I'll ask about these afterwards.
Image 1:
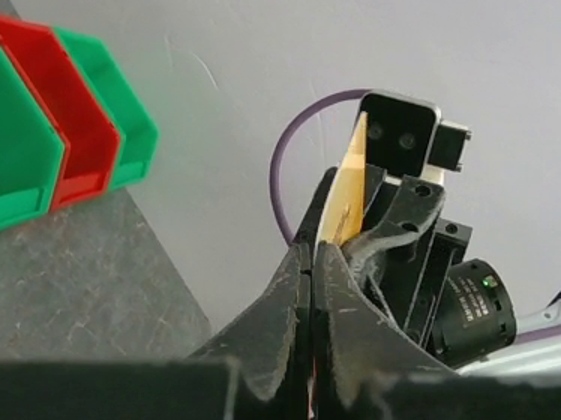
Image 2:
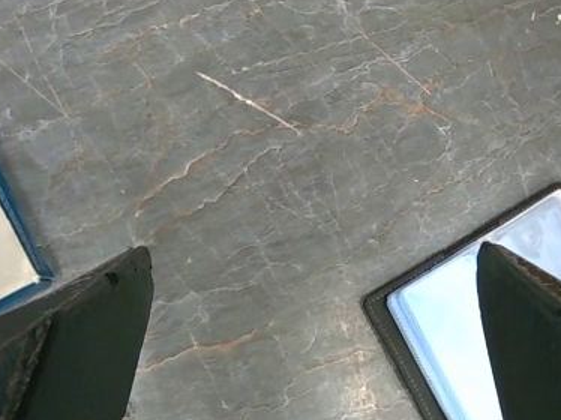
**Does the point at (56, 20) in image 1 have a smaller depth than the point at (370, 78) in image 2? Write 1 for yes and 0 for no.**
0

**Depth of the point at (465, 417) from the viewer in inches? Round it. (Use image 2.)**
Approximately 13 inches

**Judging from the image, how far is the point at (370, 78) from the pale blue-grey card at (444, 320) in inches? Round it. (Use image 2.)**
Approximately 6 inches

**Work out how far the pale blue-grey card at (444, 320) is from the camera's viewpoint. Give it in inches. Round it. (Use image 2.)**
Approximately 13 inches

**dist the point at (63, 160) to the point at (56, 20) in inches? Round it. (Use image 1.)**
Approximately 14 inches

